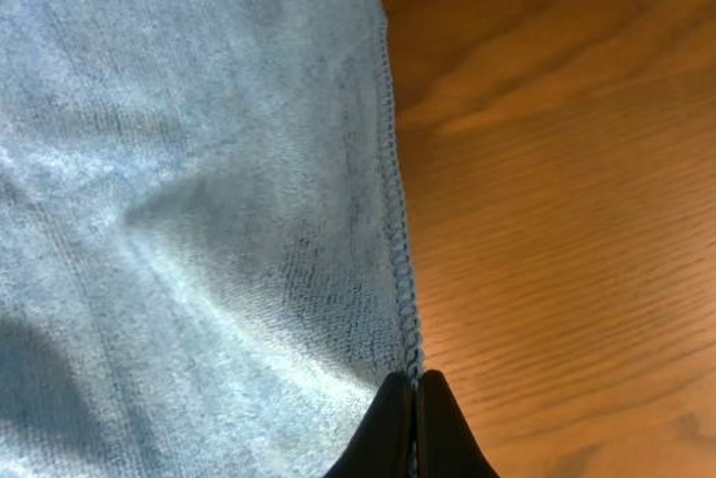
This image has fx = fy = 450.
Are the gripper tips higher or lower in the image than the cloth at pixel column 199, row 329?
In the image, the gripper tips appear lower than the cloth at pixel column 199, row 329.
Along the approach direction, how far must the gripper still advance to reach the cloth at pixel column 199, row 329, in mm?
Still 91 mm.
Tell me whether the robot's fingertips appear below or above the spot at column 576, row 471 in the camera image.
The robot's fingertips appear above the spot at column 576, row 471 in the camera image.
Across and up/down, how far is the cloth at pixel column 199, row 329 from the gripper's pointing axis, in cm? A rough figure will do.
The gripper should go 10 cm to the left and 5 cm down.
